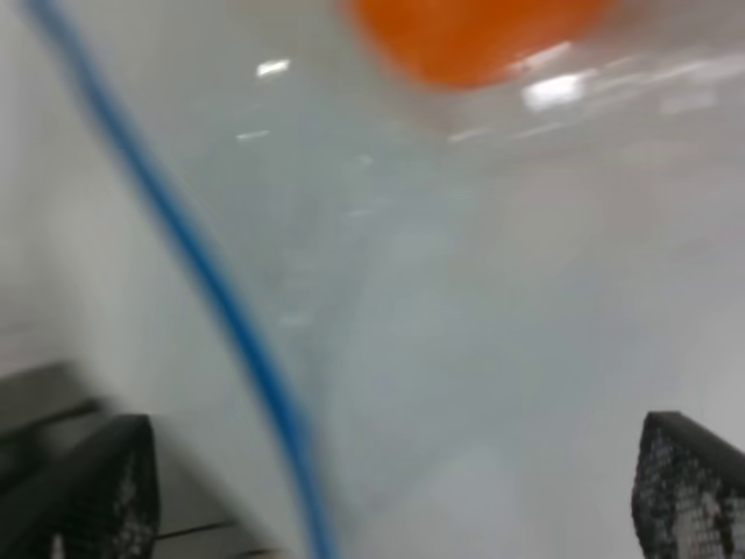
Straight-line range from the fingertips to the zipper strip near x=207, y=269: 12.2 inches.
